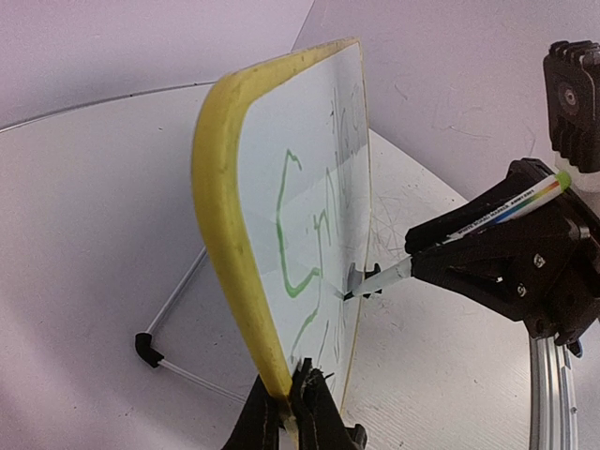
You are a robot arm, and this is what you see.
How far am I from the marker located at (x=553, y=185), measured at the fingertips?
around 0.141 metres
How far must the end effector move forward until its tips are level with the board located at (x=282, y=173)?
around 0.005 metres
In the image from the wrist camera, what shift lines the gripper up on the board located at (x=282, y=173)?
0.002 metres to the left / 0.066 metres up
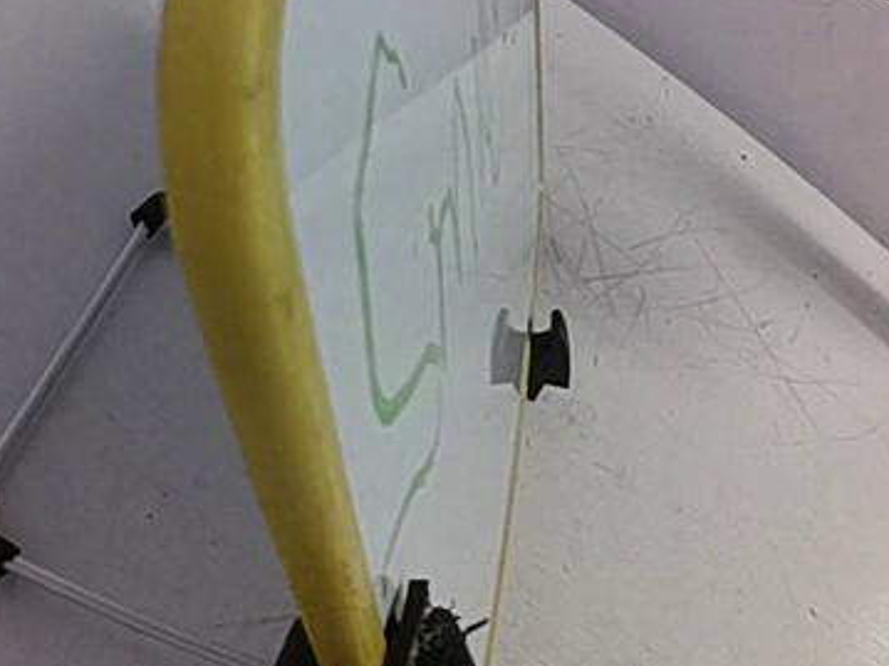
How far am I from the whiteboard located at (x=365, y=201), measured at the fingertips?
around 0.055 metres
